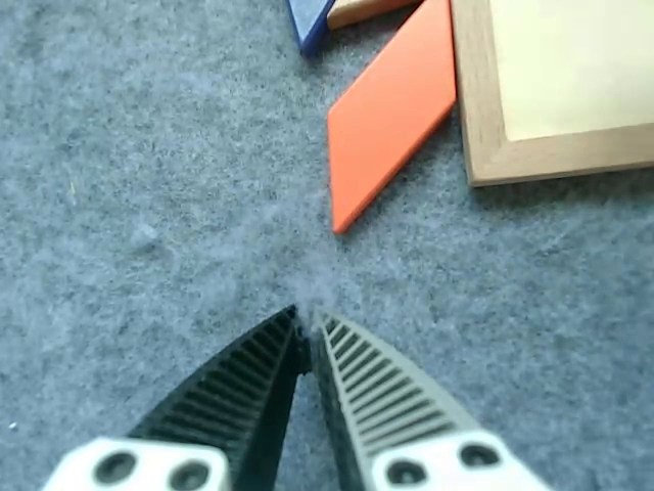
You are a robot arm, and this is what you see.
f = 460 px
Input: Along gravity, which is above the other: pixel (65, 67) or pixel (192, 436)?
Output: Pixel (192, 436)
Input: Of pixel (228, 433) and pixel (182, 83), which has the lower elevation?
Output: Pixel (182, 83)
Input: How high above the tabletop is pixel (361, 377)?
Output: 1.4 inches
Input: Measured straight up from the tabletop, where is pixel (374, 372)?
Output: 1.4 inches
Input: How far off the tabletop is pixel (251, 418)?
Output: 1.9 inches
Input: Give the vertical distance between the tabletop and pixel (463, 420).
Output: 1.9 inches
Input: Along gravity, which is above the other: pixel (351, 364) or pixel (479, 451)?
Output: Pixel (479, 451)
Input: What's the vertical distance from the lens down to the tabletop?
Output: 5.3 inches
